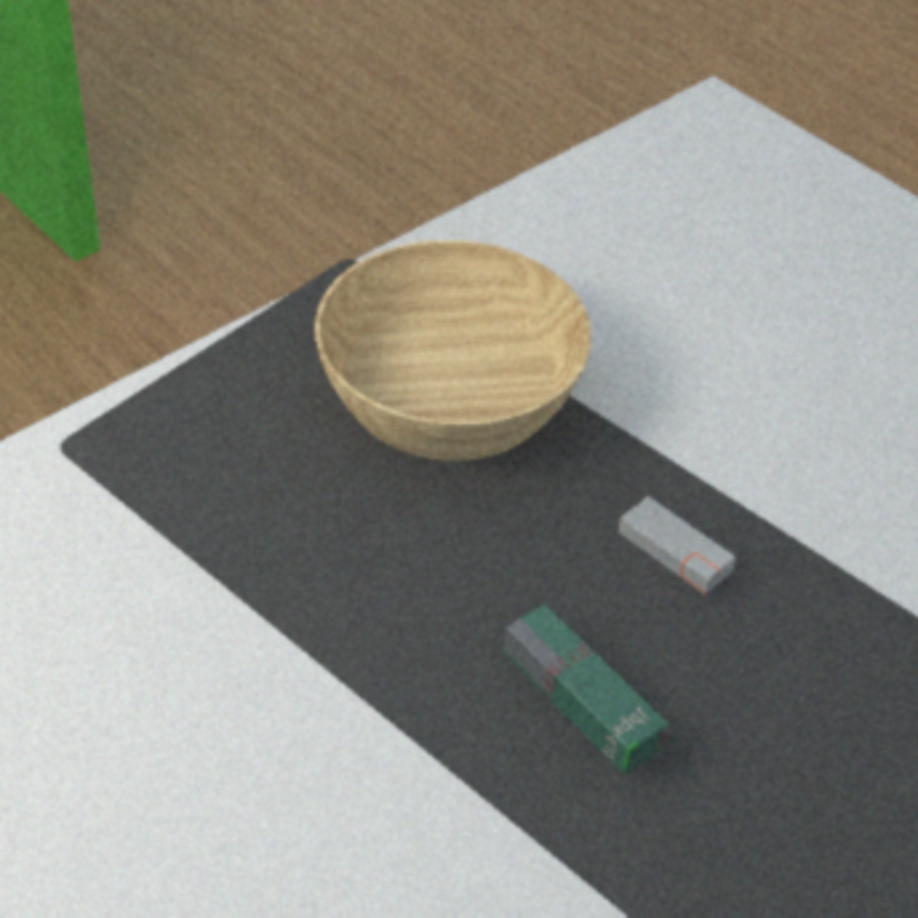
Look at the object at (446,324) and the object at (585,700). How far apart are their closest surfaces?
4.1 inches.
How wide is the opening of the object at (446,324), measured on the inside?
5.7 inches.
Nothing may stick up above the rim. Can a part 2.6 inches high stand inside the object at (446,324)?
No.
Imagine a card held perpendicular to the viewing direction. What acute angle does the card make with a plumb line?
46°.
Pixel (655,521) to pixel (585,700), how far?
4.9 inches.
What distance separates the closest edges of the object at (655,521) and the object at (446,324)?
2.6 inches.
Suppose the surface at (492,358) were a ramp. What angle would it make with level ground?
0°.
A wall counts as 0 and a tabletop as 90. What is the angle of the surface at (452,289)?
25°.
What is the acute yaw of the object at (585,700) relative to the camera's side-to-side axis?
51°.
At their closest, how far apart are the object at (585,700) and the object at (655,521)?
2.9 inches.
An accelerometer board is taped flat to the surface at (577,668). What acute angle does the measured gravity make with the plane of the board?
90°.
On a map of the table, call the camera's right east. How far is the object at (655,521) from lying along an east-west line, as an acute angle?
44°.
